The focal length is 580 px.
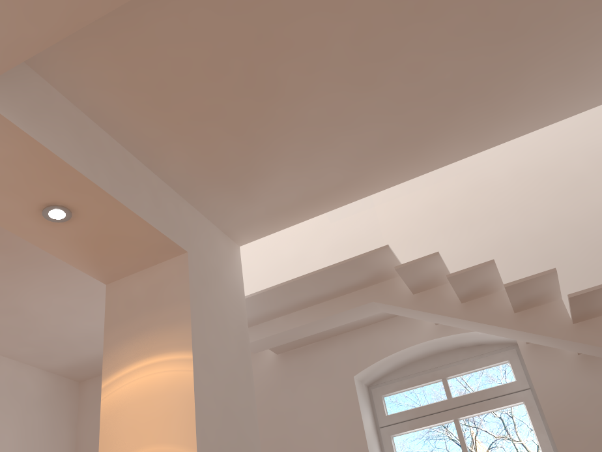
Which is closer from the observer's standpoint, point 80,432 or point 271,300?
point 271,300

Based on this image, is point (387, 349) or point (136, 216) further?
point (387, 349)

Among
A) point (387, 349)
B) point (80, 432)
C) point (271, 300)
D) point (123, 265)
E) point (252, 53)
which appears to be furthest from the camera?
point (80, 432)

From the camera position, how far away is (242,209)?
12.9ft

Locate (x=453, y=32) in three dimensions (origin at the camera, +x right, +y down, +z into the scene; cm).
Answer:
(78, -98, 296)

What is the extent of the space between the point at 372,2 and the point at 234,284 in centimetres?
207

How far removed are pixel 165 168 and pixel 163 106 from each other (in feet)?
1.64

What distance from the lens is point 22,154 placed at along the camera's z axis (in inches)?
105

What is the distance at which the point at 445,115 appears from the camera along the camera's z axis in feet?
11.3

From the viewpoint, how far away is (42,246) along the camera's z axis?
3.26 m

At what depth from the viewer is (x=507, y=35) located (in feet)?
9.93

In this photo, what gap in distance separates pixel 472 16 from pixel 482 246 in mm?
2345

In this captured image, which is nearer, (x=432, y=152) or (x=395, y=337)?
(x=432, y=152)

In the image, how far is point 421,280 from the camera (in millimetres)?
3957

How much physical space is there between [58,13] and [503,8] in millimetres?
2059

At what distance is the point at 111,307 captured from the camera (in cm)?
359

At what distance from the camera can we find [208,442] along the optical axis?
9.80ft

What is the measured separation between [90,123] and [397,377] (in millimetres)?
3278

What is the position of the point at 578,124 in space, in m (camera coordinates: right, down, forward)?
(2.35, -0.86, 4.94)

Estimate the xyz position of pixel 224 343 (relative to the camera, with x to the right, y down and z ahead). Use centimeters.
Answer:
(-47, 72, 354)

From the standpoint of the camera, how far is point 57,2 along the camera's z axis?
207 cm

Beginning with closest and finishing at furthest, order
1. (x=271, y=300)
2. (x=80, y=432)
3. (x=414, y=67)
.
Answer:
(x=414, y=67) < (x=271, y=300) < (x=80, y=432)

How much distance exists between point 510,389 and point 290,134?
2.71 m
